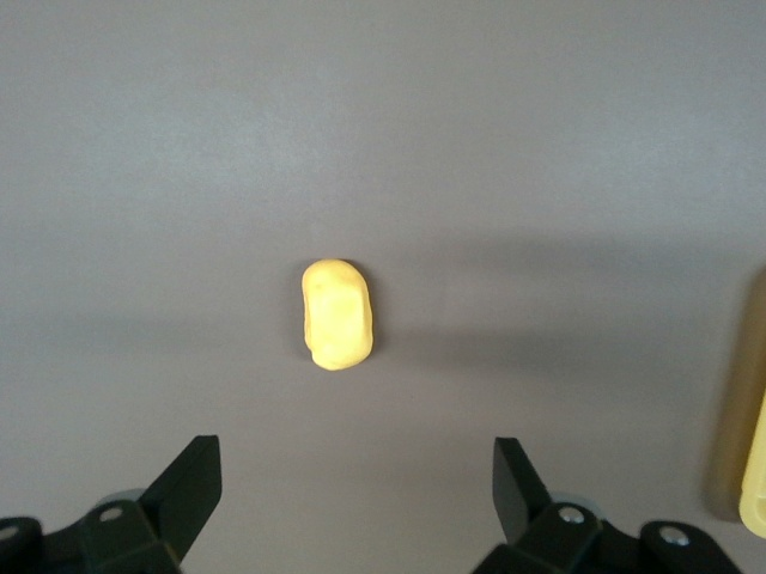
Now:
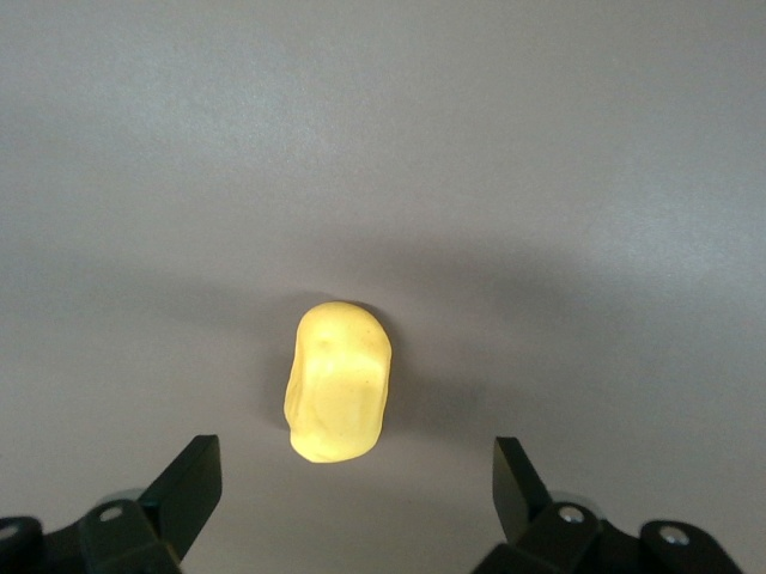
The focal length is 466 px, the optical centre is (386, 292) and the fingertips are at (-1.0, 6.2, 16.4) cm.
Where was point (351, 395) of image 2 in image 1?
[343, 315]
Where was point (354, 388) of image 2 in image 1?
[344, 309]
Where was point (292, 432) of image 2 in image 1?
[312, 351]
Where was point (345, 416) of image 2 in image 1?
[342, 330]
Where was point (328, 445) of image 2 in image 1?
[336, 353]
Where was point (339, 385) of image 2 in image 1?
[333, 309]
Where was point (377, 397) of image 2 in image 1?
[361, 313]
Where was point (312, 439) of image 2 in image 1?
[325, 351]
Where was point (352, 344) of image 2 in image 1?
[336, 281]
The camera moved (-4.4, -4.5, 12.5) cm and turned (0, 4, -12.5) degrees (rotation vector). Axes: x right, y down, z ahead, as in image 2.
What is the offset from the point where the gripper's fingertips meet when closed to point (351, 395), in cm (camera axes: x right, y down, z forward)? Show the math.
Match in image 1: (343, 315)
Lens distortion: small
With the camera's turn undone = (343, 315) rotated by (0, -4, 12.5) degrees = (306, 302)
Disparity in y = 302 - 395 = -93 px
Pixels from centre = 302 - 292 = 10 px
Depth = (focal length × move down - pixels from centre × move ahead) / disparity = (466 × (-4.5) - 10 × 12.5) / (-93) = (-2097 - 125) / (-93) = -2222 / (-93) = 23.9 cm
Right of the camera = (x - centre x) × depth / focal length = (351 - 386) × 23.9 / 466 = -1.8 cm
Down from the camera = (y - centre y) × depth / focal length = (395 - 292) × 23.9 / 466 = 5.3 cm
Offset = (right, down, depth) - fingertips = (-1.8, 5.3, 23.9) - (-1.0, 6.2, 16.4) = (-0.8, -0.9, 7.5) cm
Between the fingers? no
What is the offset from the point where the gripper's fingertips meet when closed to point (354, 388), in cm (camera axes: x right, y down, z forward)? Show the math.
Match in image 1: (344, 309)
Lens distortion: small
With the camera's turn undone = (344, 309) rotated by (0, -4, 12.5) degrees = (308, 296)
Disparity in y = 296 - 388 = -92 px
Pixels from centre = 296 - 292 = 4 px
Depth = (focal length × move down - pixels from centre × move ahead) / disparity = (466 × (-4.5) - 4 × 12.5) / (-92) = (-2097 - 50) / (-92) = -2147 / (-92) = 23.3 cm
Right of the camera = (x - centre x) × depth / focal length = (354 - 386) × 23.3 / 466 = -1.6 cm
Down from the camera = (y - centre y) × depth / focal length = (388 - 292) × 23.3 / 466 = 4.8 cm
Offset = (right, down, depth) - fingertips = (-1.6, 4.8, 23.3) - (-1.0, 6.2, 16.4) = (-0.6, -1.4, 6.9) cm
Between the fingers? no
